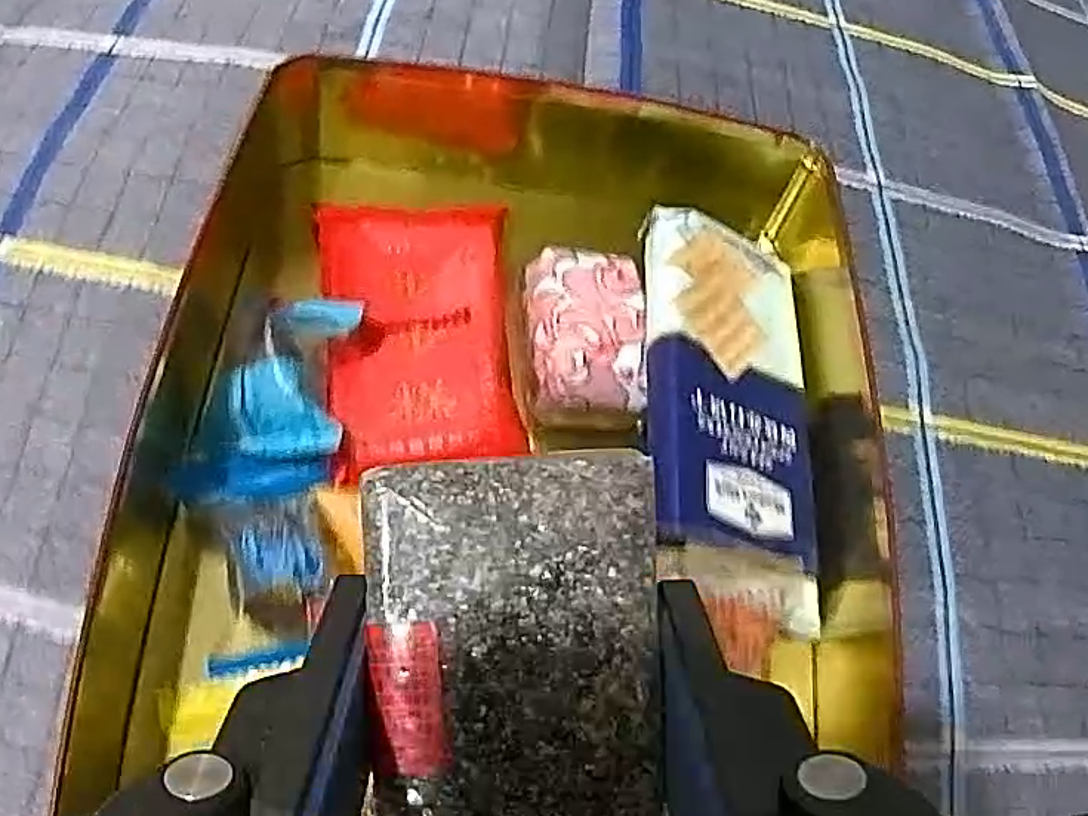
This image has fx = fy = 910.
Operator: Width of the pink sweet greater than 6 cm? Answer yes or no.
Robot: No.
Operator: Ranking the blue-and-white packet at (726,434) and the gold-lined tin by distance from the camera, which comes out farther? Tell me briefly.
Robot: That would be the gold-lined tin.
Operator: Please estimate how far the red packet at (422,330) lies from the blue checked tablecloth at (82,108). (in centimetres) Tell me briefly.
Robot: The distance is about 17.0 cm.
Operator: In terms of distance to the camera, which is greater: the blue checked tablecloth or the pink sweet? Tell me briefly.
Robot: The blue checked tablecloth.
